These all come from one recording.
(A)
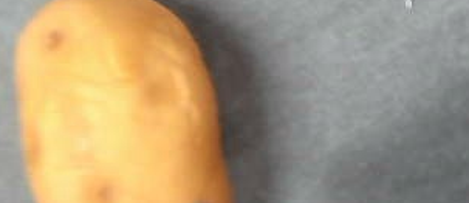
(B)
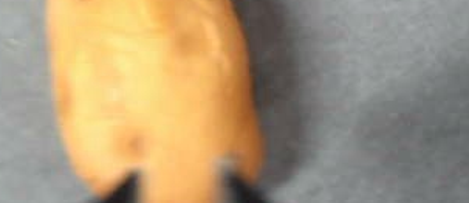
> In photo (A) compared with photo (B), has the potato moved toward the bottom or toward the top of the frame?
toward the bottom
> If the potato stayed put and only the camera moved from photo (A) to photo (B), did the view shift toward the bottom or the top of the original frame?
the bottom
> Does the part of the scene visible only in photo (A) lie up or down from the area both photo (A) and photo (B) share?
up
